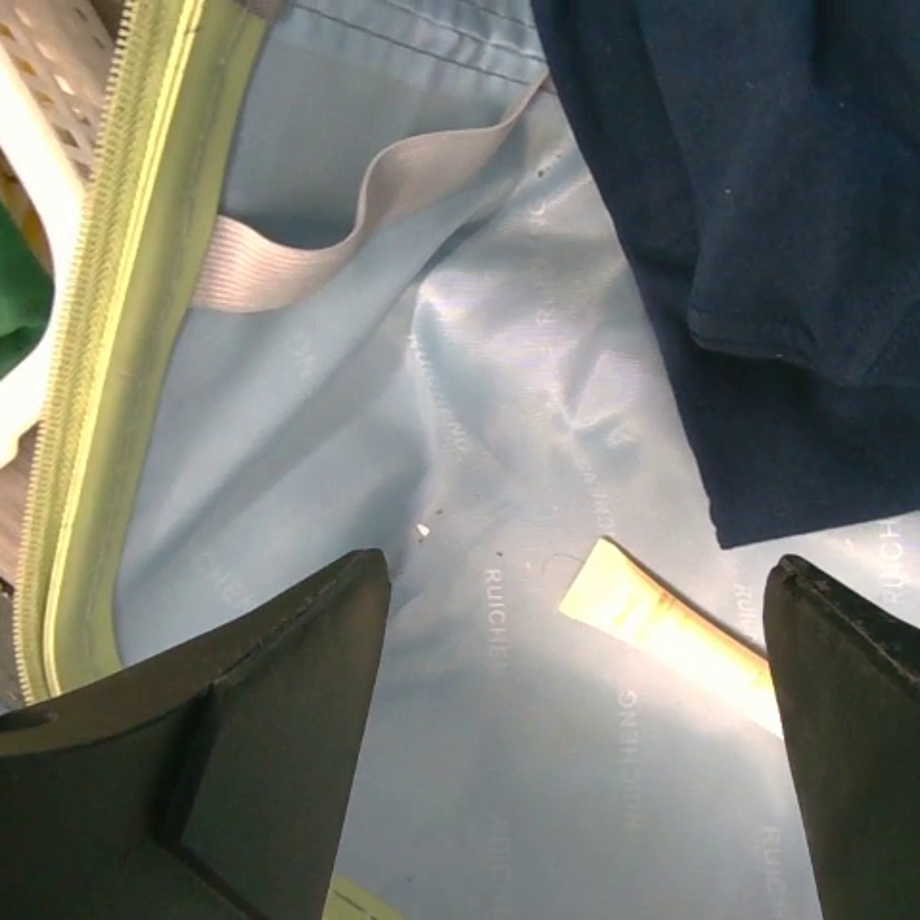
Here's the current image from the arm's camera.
(1) Name the horizontal side of the gripper, as seen in the picture, where the beige tube near (616, 598) is.
Solution: right
(2) Does moving the gripper forward 1.6 inches result in the fingertips passing the beige tube near (616, 598)? True or false?
Solution: false
